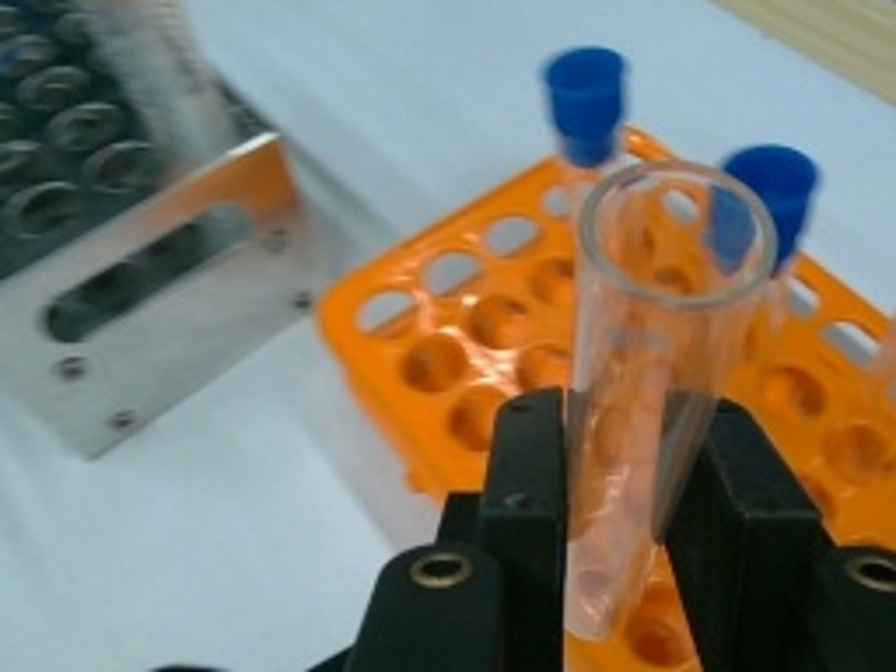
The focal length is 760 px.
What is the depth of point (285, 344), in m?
0.269
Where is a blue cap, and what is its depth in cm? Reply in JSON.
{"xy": [586, 68], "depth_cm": 14.6}
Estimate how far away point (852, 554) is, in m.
0.071
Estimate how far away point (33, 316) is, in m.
0.202
